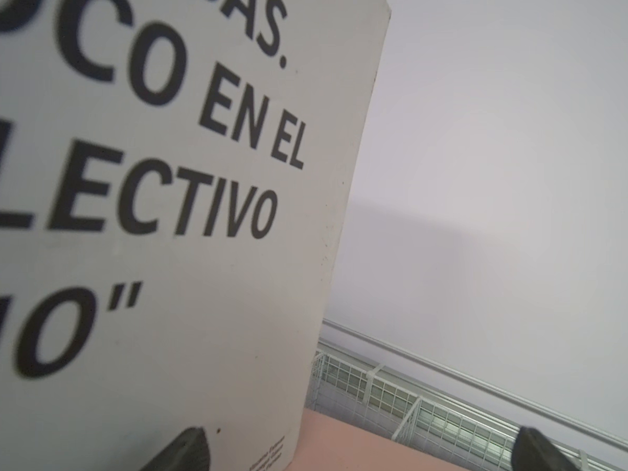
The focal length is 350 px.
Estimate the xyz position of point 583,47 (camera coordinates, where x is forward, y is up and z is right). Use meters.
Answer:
(0.297, 0.161, 0.247)

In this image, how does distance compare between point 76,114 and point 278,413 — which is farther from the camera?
point 278,413

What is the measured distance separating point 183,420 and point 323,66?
12.1cm

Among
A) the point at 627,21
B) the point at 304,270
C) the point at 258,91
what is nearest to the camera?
the point at 258,91

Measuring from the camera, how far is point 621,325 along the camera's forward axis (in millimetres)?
273

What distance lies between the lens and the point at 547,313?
0.30 metres

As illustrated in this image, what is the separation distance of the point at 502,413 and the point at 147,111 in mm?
374

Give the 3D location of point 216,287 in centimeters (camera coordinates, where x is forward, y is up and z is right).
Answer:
(11.0, -1.5, -2.8)

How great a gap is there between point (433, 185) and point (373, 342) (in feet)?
0.58

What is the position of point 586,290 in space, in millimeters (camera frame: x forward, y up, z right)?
(288, -46, 247)

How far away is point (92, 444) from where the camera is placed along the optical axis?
8.7cm

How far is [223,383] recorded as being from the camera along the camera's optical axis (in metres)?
0.12

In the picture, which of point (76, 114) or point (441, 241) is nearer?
point (76, 114)

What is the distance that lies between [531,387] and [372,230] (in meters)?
0.22

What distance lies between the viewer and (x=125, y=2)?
74 millimetres

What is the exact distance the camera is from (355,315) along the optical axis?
16.07 inches

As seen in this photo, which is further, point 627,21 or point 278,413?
point 627,21

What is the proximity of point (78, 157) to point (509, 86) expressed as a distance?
14.58 inches

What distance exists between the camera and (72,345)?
0.258 feet

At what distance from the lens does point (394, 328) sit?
38.3 centimetres

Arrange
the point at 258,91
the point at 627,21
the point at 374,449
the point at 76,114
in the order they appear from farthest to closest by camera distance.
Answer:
1. the point at 627,21
2. the point at 374,449
3. the point at 258,91
4. the point at 76,114

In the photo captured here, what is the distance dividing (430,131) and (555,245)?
165 mm

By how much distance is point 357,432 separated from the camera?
0.729 ft
